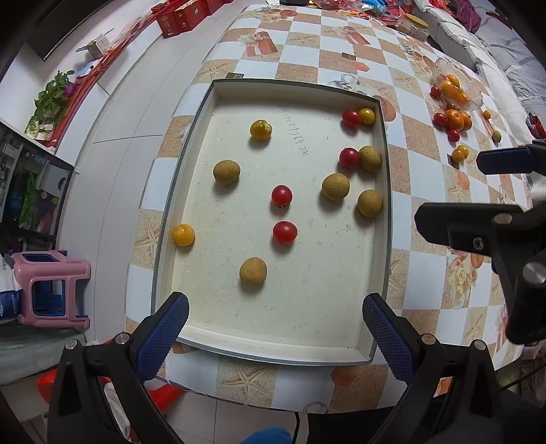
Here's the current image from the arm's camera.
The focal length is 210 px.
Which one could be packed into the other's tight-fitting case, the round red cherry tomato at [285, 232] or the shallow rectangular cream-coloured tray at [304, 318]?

The round red cherry tomato.

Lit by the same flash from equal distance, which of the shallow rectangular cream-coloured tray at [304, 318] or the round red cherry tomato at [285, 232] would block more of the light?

The shallow rectangular cream-coloured tray.

